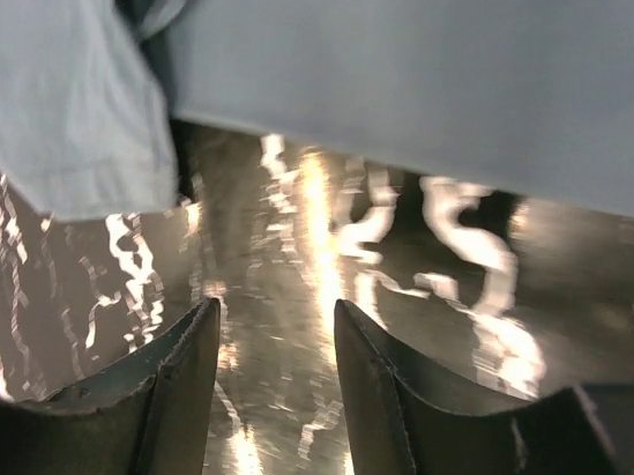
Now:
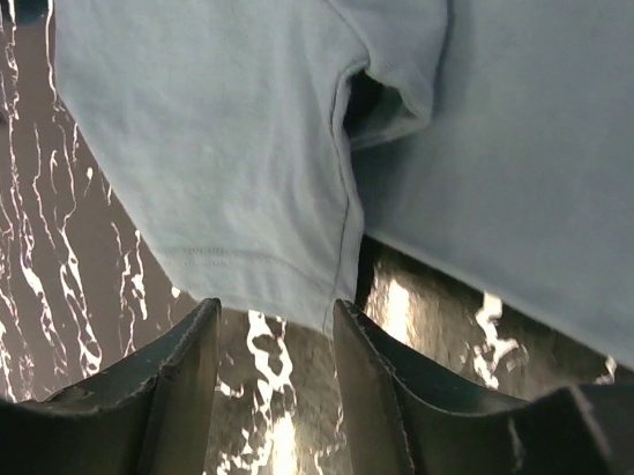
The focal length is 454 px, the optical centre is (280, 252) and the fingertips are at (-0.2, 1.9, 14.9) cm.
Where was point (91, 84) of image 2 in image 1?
out of view
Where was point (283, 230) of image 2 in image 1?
[114, 131]
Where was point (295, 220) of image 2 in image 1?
[117, 116]
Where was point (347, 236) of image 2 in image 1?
[153, 112]
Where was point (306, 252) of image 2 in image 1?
[131, 141]
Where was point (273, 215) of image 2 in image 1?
[103, 120]
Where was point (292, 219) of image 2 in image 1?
[115, 115]
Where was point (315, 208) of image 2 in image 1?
[125, 95]
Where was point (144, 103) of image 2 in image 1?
out of view
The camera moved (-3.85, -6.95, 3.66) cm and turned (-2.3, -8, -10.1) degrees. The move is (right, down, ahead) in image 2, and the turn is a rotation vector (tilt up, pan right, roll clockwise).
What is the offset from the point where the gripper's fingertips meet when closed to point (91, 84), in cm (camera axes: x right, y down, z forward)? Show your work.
Match in image 1: out of view, so can't triangulate
Estimated depth ~ 23.0 cm
Right of the camera ~ -9.7 cm
Down from the camera ~ -8.6 cm
Offset = (right, down, depth) - fingertips = (-9.7, -8.6, 23.0) - (-0.2, 1.9, 14.9) = (-9.5, -10.5, 8.1) cm
Between the fingers? no
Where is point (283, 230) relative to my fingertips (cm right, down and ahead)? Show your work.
Match in image 1: (114, 131)
Lens distortion: small
Without the rotation = (114, 131) rotated by (2.3, 8, 10.1) degrees = (205, 95)
Shift in y = 95 - 230 = -135 px
Pixels from centre = 95 - 252 = -157 px
Depth = (focal length * move down - pixels from centre * move ahead) / shift = (454 * (-6.95) - (-157) * 3.66) / (-135) = (-3155.3 - (-574.62)) / (-135) = -2580.68 / (-135) = 19.1 cm
Right of the camera = (x - centre x) * depth / focal length = (283 - 280) * 19.1 / 454 = 0.1 cm
Down from the camera = (y - centre y) * depth / focal length = (230 - 252) * 19.1 / 454 = -0.9 cm
Offset = (right, down, depth) - fingertips = (0.1, -0.9, 19.1) - (-0.2, 1.9, 14.9) = (0.3, -2.8, 4.2) cm
Between the fingers? no
